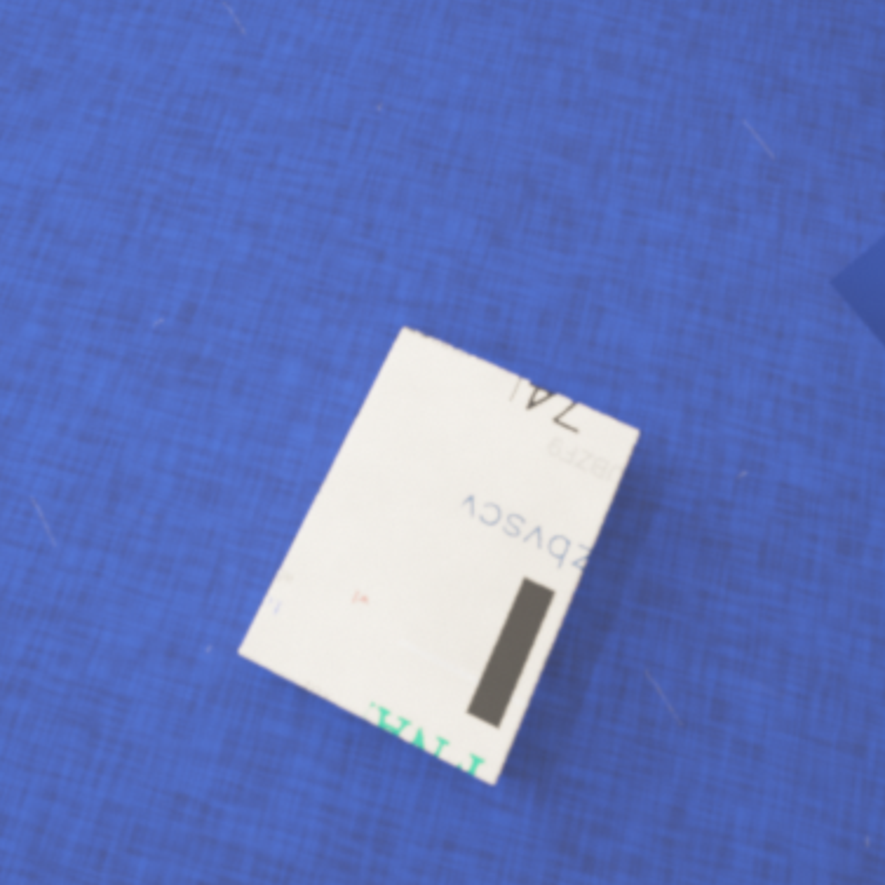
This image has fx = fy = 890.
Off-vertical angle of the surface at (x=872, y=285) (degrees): 0
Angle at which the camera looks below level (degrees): 75
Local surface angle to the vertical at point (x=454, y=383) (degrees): 90
